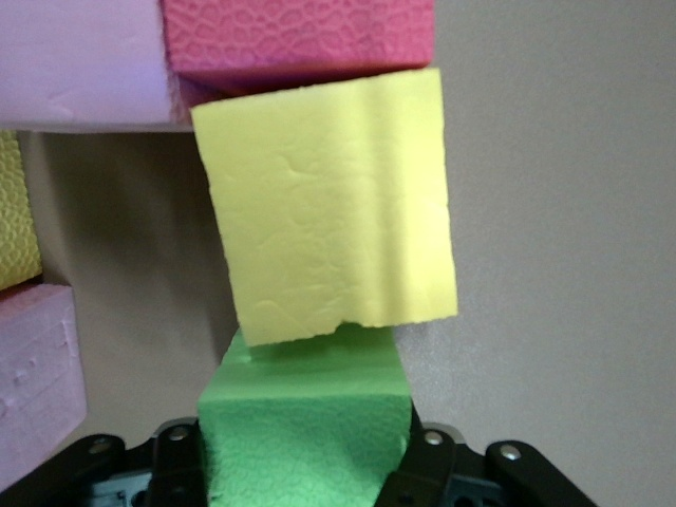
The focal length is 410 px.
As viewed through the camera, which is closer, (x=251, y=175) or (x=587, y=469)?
(x=251, y=175)

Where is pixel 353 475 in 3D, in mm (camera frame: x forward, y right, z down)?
(118, 3, 63)

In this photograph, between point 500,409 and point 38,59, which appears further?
point 500,409

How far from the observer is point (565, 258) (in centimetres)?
16.4

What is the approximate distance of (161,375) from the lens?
179 mm

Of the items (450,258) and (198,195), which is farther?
(198,195)

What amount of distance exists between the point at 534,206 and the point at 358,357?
3.58 inches

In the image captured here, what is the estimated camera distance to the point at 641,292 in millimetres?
167

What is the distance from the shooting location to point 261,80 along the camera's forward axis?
103 mm

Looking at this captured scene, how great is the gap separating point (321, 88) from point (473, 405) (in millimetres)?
151

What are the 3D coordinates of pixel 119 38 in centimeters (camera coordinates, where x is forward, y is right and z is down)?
(9.1, -5.0, -4.9)

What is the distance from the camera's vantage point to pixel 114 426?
0.612 ft

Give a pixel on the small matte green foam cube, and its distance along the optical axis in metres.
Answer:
(306,423), 0.114 metres

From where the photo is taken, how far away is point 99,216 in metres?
0.161

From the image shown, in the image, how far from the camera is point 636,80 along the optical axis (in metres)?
0.146

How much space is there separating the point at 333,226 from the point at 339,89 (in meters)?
0.032

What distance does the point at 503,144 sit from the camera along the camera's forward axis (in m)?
0.153

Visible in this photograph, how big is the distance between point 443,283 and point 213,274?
100 millimetres
